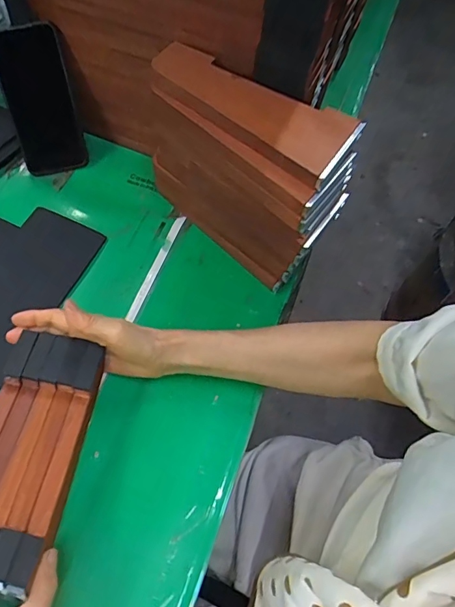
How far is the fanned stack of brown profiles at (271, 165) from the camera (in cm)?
47.1
